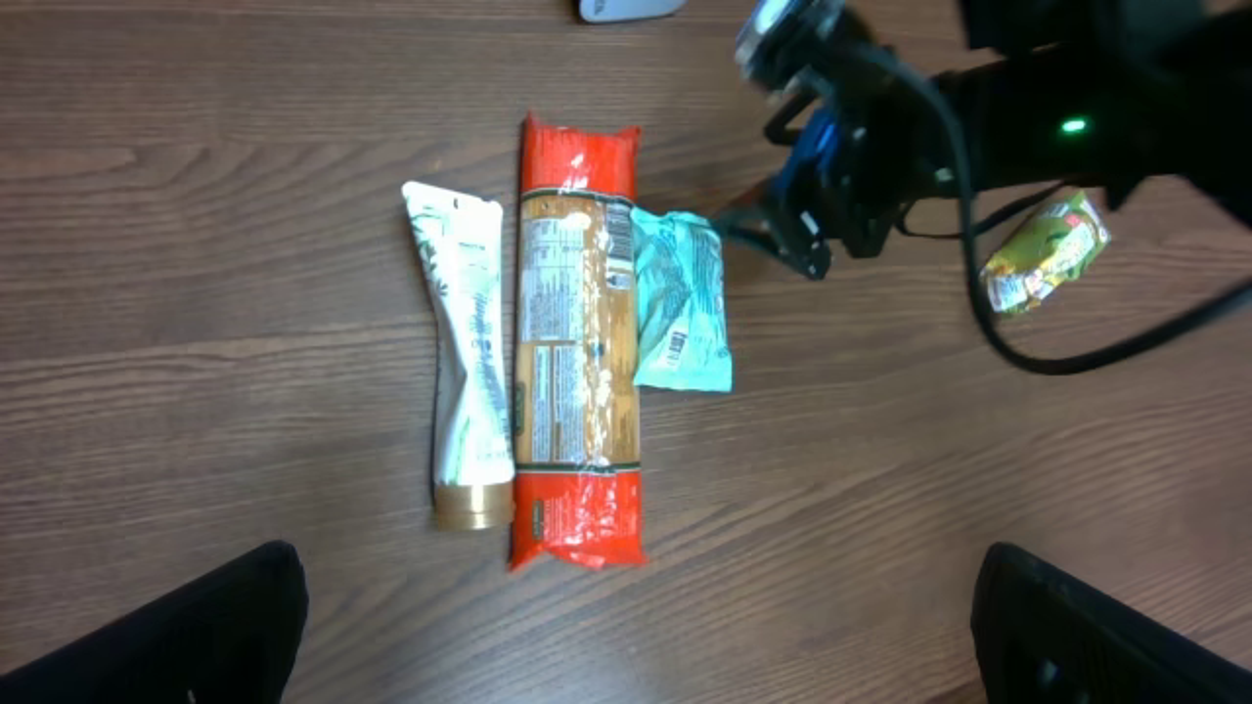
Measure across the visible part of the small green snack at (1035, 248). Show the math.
Actual size: about 6.1 cm
Opposite edges: (1017, 230), (1068, 281)
Size in the image = sqrt((1068 - 1017)^2 + (281 - 230)^2) = 72 px
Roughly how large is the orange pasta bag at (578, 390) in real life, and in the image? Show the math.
Actual size: about 28.3 cm
Opposite edges: (578, 132), (578, 562)
Size in the image = 562 - 132 = 430 px
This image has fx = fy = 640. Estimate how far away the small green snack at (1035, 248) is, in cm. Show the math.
Distance from the camera = focal length * actual size / size in the image = 640 * 6.1 / 72 = 54.2 cm
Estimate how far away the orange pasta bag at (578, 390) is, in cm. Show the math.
Distance from the camera = focal length * actual size / size in the image = 640 * 28.3 / 430 = 42.1 cm
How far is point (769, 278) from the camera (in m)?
0.50
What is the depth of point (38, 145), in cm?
36.7
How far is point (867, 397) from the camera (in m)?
0.51
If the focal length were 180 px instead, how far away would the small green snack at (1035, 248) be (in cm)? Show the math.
Distance from the camera = focal length * actual size / size in the image = 180 * 6.1 / 72 = 15.2 cm
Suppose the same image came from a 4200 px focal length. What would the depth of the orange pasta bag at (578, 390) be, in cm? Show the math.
Distance from the camera = focal length * actual size / size in the image = 4200 * 28.3 / 430 = 276.4 cm
